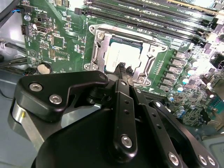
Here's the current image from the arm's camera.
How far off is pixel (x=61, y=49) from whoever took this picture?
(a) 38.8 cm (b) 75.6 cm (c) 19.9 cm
c
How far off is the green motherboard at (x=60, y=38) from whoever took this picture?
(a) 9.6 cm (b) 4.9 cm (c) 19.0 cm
c
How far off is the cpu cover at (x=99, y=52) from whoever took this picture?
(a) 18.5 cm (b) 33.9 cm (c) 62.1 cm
a
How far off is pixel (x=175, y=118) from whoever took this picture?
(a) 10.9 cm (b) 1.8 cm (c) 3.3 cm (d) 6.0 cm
a
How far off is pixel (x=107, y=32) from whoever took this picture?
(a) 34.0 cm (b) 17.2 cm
b
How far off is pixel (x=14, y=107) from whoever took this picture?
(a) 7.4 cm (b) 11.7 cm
a
